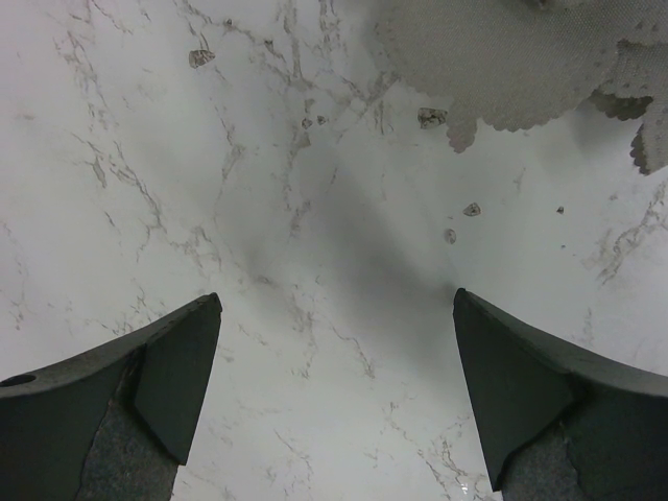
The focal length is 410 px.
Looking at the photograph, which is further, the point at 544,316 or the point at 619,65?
the point at 544,316

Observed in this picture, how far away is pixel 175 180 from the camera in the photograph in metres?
0.168

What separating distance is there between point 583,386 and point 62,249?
0.224 meters

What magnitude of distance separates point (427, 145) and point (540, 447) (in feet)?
0.303

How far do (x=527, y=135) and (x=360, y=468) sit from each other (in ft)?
0.554

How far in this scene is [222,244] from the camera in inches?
6.82

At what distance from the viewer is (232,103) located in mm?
149

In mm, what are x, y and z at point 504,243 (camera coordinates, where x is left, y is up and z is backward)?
(-57, 3, -141)

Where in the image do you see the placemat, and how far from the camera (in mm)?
(522, 63), 104 mm

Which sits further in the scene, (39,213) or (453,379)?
(39,213)

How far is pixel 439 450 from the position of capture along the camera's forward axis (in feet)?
0.601

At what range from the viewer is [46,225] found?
0.198 meters

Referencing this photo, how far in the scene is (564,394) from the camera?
0.250 feet

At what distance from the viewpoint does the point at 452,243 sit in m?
0.146

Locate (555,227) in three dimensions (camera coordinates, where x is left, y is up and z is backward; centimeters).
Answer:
(-7.1, 0.8, -13.4)

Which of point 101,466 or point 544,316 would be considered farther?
point 544,316

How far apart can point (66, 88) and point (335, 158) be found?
11.7cm

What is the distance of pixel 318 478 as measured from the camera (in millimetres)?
213
